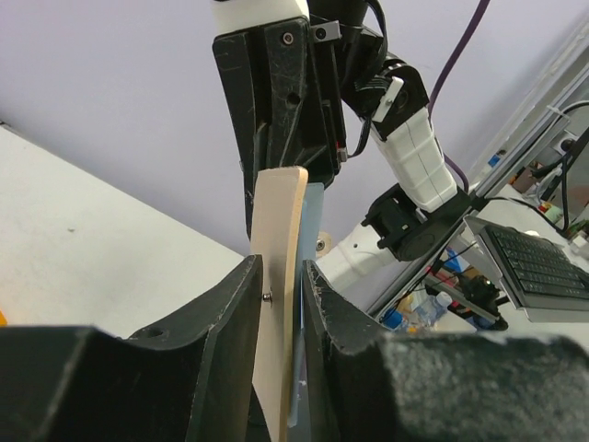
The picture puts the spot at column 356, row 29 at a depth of 0.275 m.
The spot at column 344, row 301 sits 0.097 m from the camera.
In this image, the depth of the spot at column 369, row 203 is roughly 0.827 m.
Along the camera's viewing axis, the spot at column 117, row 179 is 0.854 m out.
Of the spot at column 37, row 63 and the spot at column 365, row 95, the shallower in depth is the spot at column 365, row 95.
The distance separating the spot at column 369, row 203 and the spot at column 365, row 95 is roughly 0.533 m.
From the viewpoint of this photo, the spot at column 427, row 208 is 0.479 m away.
